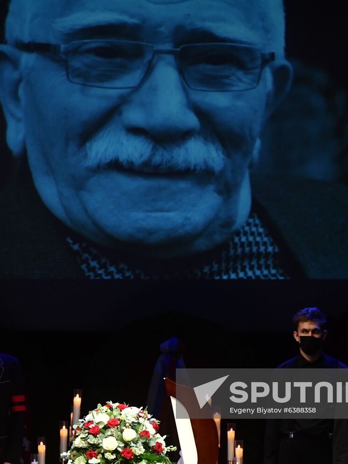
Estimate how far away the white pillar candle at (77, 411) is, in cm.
839.8
